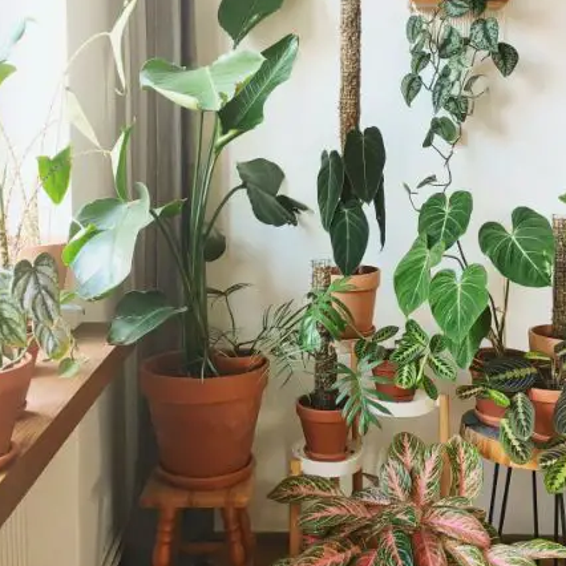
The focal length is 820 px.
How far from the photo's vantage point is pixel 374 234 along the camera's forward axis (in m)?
2.44

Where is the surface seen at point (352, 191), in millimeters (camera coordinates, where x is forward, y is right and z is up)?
(2041, 175, 227)

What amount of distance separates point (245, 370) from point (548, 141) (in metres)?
1.15

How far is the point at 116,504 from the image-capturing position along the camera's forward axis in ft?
7.29

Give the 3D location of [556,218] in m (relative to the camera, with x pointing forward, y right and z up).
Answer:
(2.11, 0.71, 0.17)

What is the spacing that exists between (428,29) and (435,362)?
968mm

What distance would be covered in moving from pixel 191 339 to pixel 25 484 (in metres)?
0.78

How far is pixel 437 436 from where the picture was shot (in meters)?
2.52

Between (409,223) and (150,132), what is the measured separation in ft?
2.63

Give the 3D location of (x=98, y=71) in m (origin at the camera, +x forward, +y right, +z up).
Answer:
(1.95, -0.44, 0.50)

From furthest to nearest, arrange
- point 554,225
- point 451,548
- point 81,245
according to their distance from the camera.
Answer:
point 554,225
point 451,548
point 81,245

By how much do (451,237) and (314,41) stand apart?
0.80 metres

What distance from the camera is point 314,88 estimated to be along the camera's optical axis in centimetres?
239

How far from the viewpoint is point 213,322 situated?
8.15ft

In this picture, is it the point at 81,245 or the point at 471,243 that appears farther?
the point at 471,243

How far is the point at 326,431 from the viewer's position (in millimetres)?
2064

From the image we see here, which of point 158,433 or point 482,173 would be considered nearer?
point 158,433

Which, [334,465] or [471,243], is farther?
[471,243]

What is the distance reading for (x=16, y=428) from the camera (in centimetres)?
131

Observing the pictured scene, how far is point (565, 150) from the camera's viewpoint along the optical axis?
7.90 feet

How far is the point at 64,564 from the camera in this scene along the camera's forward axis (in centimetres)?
189

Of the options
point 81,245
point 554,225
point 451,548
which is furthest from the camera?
point 554,225

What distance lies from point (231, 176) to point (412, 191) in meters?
0.54
